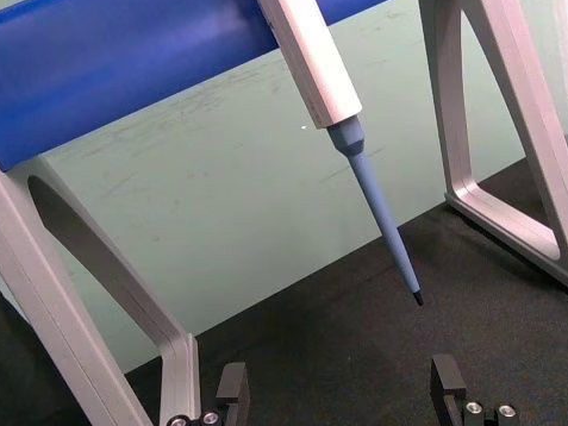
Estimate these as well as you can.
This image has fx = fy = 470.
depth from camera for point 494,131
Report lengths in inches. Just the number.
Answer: 31.2
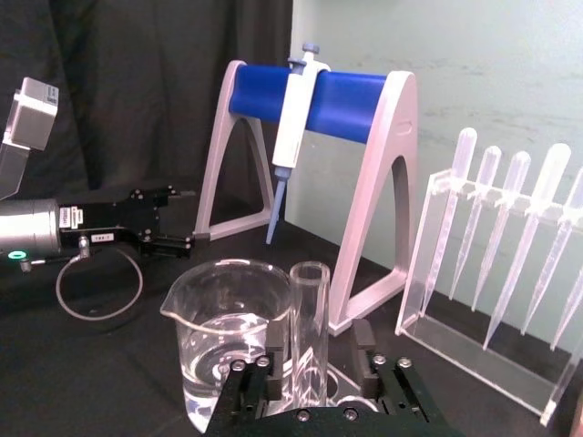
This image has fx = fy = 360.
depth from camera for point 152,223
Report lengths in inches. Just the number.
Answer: 15.5
